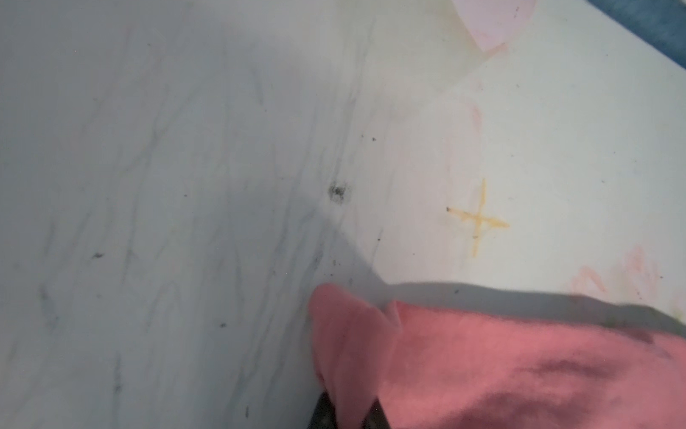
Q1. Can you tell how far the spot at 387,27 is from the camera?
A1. 11.6cm.

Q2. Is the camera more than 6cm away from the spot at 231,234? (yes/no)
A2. Yes.

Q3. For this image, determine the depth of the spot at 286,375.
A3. 9.2cm.

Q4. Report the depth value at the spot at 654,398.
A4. 12.3cm.

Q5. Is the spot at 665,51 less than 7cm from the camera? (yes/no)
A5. No.

